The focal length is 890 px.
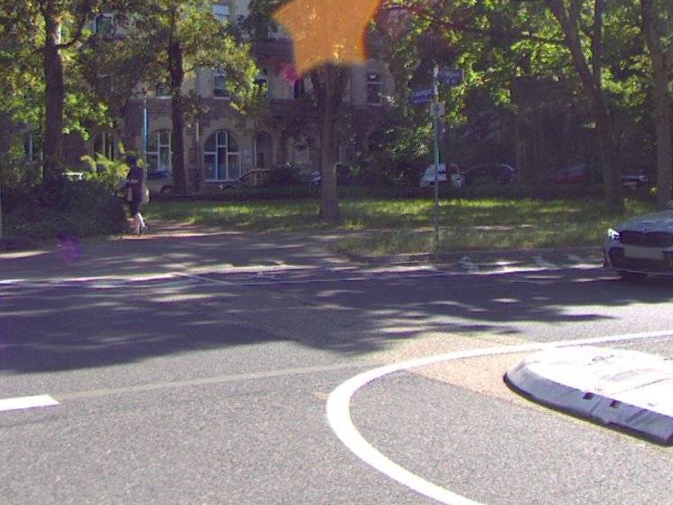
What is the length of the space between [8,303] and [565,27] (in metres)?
21.6

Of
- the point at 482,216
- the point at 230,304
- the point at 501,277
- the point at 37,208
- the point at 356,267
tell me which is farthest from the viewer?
the point at 482,216

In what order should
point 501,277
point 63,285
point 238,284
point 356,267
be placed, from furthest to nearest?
point 356,267 > point 501,277 > point 238,284 > point 63,285

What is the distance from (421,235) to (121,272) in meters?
7.18

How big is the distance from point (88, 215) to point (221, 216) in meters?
3.98

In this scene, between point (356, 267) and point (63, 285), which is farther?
point (356, 267)

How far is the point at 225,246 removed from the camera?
15767 millimetres

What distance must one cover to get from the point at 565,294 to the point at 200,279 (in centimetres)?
427

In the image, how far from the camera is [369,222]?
2069 centimetres

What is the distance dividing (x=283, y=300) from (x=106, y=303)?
1.86m

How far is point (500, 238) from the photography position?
18.5 m

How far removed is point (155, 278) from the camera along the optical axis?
1133cm

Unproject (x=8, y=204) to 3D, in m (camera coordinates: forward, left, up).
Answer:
(18.33, 7.04, 0.93)

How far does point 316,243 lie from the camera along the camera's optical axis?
17008 millimetres

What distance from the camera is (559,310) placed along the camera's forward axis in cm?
936

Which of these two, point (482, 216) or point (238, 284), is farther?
point (482, 216)

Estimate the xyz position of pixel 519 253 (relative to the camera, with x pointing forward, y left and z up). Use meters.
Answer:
(16.66, -3.17, 0.02)

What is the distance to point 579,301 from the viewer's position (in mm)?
10143

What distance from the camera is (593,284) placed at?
11.9 metres

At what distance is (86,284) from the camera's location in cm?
1073

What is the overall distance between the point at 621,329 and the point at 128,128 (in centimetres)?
4460

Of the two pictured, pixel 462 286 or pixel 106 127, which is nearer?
pixel 462 286

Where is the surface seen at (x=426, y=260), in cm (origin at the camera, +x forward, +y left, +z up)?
(1502, -142, -10)
